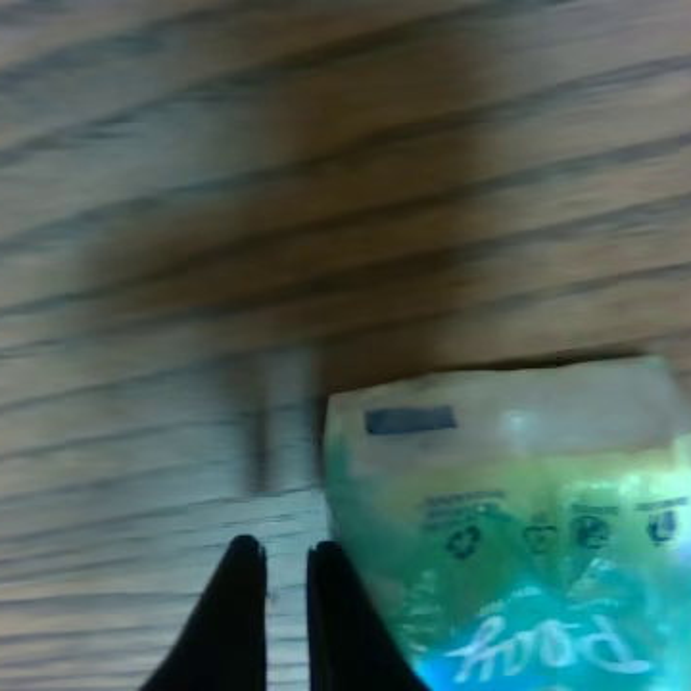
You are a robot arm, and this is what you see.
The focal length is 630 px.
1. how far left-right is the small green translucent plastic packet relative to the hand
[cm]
Right by 3.0 centimetres.
